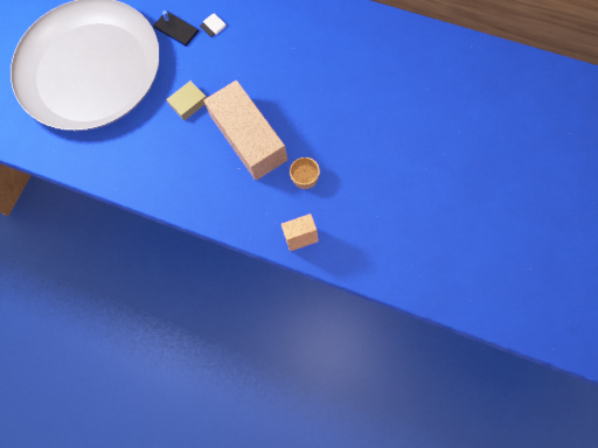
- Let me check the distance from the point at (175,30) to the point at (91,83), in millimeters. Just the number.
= 186
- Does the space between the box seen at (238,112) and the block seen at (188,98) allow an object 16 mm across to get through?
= yes
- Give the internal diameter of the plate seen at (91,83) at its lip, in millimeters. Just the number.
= 275
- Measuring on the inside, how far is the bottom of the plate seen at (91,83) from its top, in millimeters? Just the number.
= 33
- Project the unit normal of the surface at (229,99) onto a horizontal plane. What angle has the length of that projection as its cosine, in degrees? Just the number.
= 90
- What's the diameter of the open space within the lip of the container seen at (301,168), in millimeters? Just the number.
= 47
